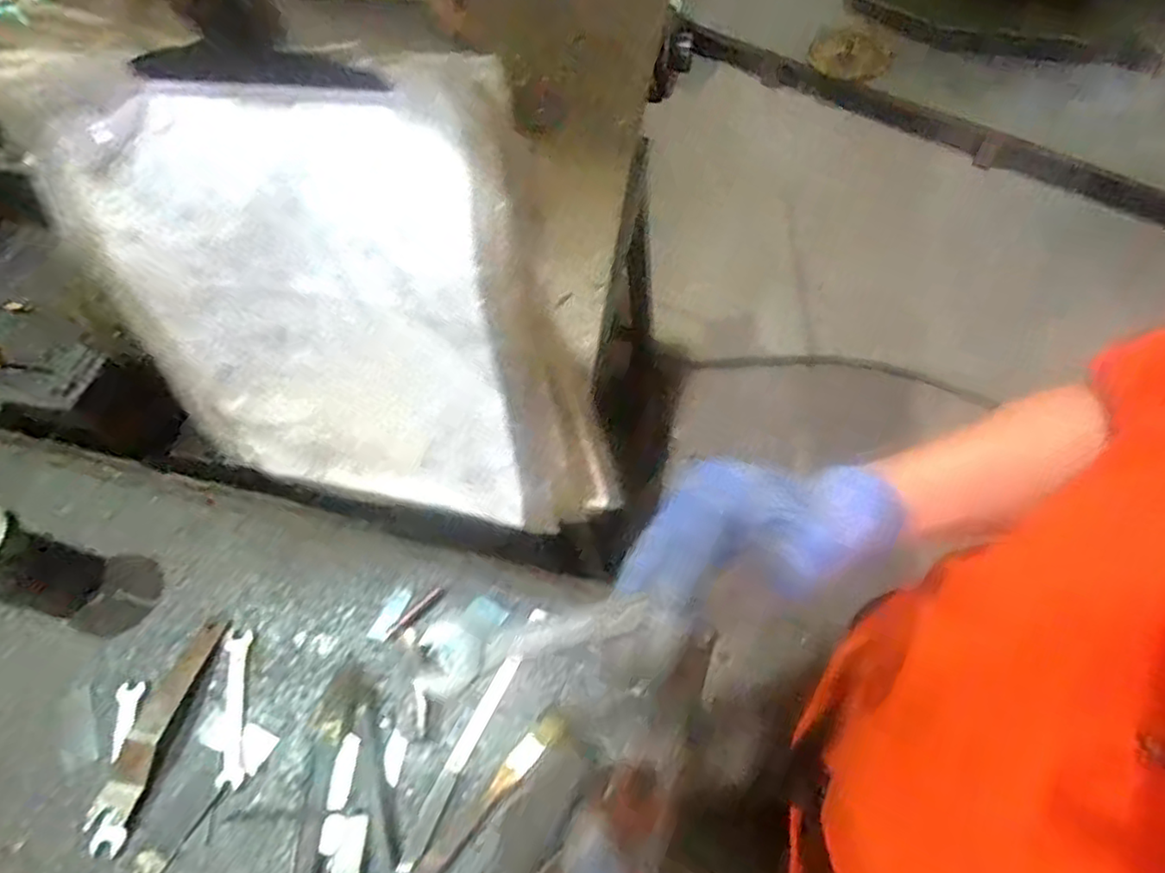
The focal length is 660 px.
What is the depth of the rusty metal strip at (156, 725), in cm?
50.1
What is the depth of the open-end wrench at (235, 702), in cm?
51.1
